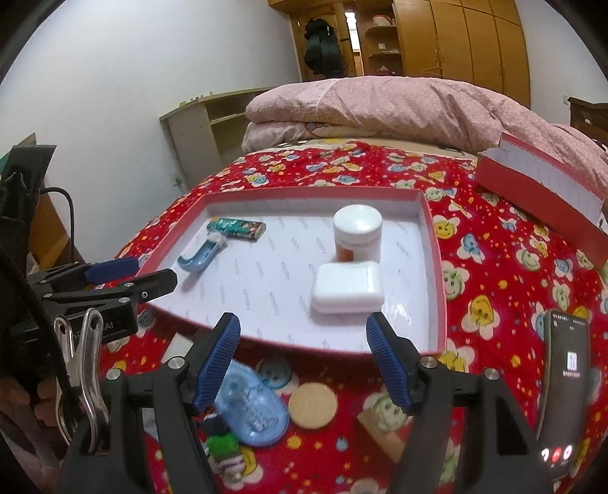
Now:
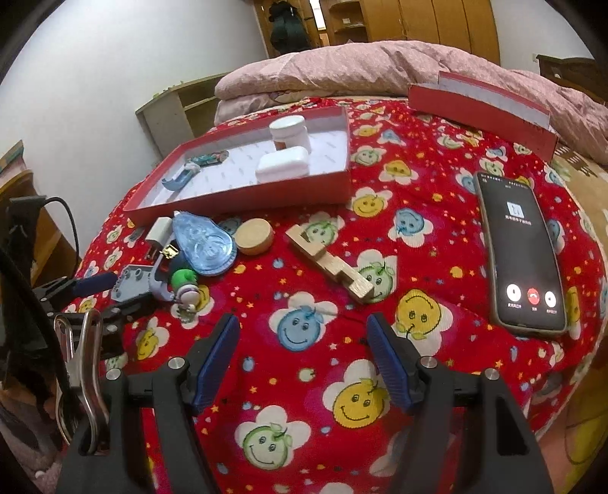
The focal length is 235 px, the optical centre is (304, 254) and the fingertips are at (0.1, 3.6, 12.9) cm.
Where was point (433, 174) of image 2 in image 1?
[516, 322]
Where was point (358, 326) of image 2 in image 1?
out of view
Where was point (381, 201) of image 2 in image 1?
[462, 365]
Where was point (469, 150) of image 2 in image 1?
[543, 269]
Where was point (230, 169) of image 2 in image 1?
[269, 259]
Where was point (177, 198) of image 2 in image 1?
[198, 287]
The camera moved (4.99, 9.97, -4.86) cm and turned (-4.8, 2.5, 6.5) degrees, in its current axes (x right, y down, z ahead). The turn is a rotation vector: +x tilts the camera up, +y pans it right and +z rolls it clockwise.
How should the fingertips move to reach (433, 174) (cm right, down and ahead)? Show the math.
Same point in image 1: (516, 322)
Lens distortion: too large to triangulate
Estimated depth: about 18.4 cm
Right of the camera: about 12.0 cm
Down from the camera: about -7.5 cm
From the fingertips = (right, down, depth) - fingertips = (12.0, -7.5, 18.4) - (0.1, 3.6, 12.9) = (11.9, -11.1, 5.5) cm
Between the fingers? no
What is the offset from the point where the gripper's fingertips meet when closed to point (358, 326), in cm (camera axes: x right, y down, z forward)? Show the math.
Same point in image 1: out of view, so can't triangulate
Estimated depth: about 12.7 cm
Right of the camera: about 3.1 cm
Down from the camera: about 4.1 cm
From the fingertips = (right, down, depth) - fingertips = (3.1, 4.1, 12.7) - (0.1, 3.6, 12.9) = (3.0, 0.5, -0.2) cm
Between the fingers? maybe
